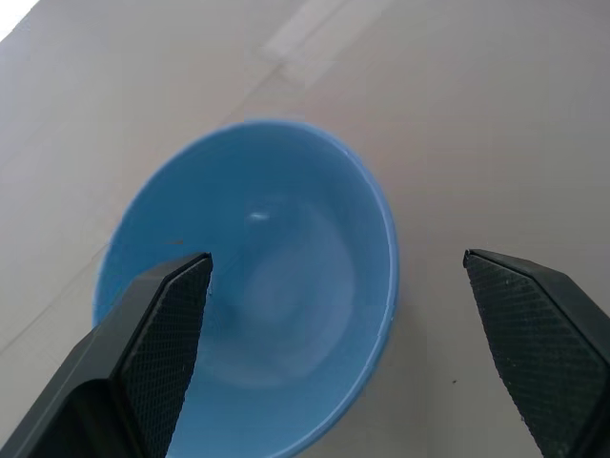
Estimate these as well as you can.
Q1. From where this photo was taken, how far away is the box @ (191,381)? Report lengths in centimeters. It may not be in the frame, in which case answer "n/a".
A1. n/a

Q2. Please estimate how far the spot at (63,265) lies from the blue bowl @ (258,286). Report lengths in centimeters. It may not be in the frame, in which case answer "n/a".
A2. Straight-line distance, the spot at (63,265) to the blue bowl @ (258,286): 19.2 cm.

